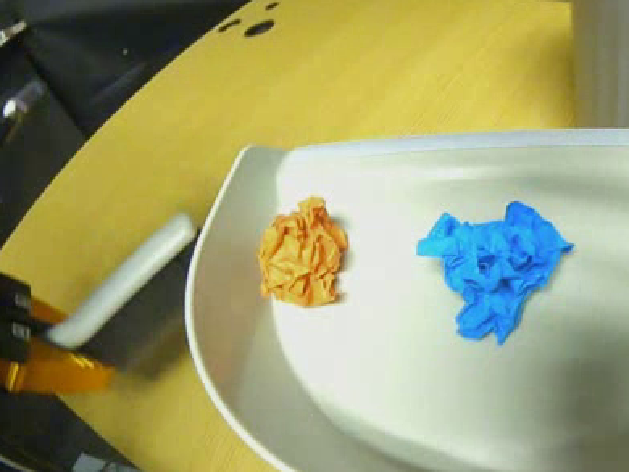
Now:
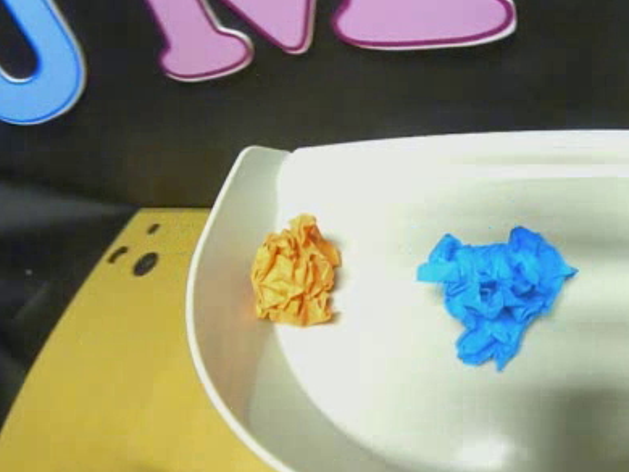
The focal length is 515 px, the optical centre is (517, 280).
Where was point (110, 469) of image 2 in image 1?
[162, 216]
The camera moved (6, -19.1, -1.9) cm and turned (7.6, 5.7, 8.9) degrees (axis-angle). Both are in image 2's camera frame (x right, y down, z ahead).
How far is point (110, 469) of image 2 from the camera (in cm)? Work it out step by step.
Match in image 1: (162, 216)
Lens distortion: too large to triangulate
Depth ≈ 38.4 cm
